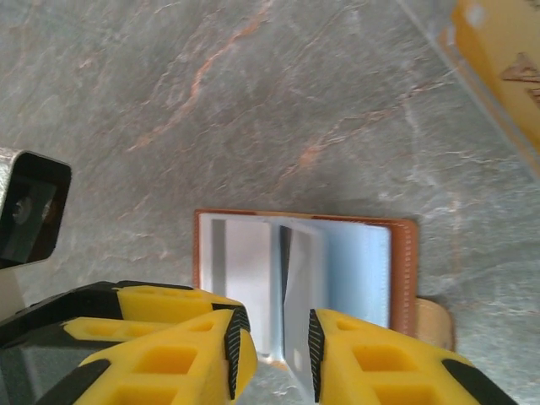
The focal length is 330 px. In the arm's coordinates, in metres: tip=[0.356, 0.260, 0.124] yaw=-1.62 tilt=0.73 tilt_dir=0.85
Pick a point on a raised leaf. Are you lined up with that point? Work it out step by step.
Raised leaf: pixel (296, 278)
Spot straight below the gripper: (381, 262)
Error right in the picture ≈ -0.051 m
Error up in the picture ≈ -0.016 m
Picture right, in the arm's axes = (cos(yaw), sin(yaw)) = (cos(-1.62), sin(-1.62)) = (-0.049, -0.999)
Picture up, in the arm's axes = (-sin(yaw), cos(yaw)) = (0.999, -0.049)
Move = error right × picture right + error up × picture up = -0.051 × (-0.049, -0.999) + (-0.016) × (0.999, -0.049) = (-0.013, 0.052) m
Target = tip + move = (0.356, 0.260) + (-0.013, 0.052) = (0.343, 0.312) m
Length of the move = √((-0.013)² + 0.052²) = 0.054 m
Lined up (within 0.02 m)? 0.054 ≥ 0.02, so no
